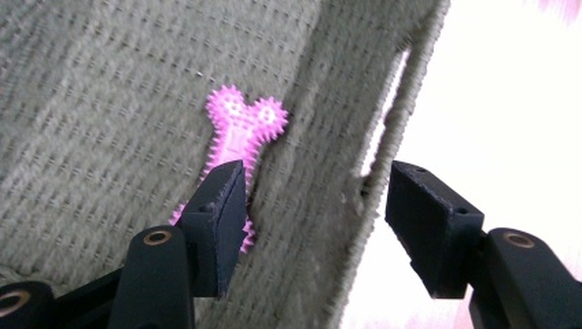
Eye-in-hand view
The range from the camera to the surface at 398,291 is 9.6 inches.
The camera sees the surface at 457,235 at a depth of 2.8 inches.
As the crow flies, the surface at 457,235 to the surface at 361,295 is 7.6 inches.
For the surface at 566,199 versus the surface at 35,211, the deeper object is the surface at 566,199.
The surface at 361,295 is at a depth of 9.5 inches.
